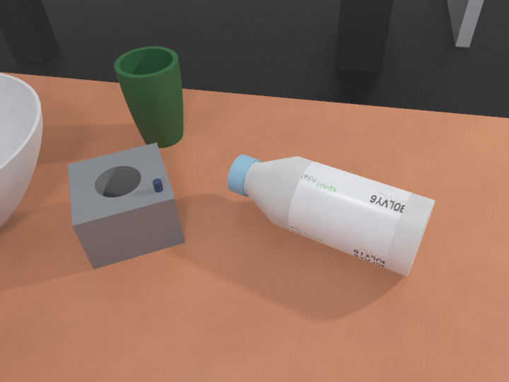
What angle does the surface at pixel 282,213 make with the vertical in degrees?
9
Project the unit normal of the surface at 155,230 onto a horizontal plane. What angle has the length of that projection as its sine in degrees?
90
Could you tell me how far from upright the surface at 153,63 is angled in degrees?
2
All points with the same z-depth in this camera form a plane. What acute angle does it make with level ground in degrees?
46
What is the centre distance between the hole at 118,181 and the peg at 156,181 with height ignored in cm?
3
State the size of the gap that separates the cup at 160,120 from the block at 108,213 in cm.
5
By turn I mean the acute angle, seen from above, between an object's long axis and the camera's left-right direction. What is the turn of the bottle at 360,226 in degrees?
30
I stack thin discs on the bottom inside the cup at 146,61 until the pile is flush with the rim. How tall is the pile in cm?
7
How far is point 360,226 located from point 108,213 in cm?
16
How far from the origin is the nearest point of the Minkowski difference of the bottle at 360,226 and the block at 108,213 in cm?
4
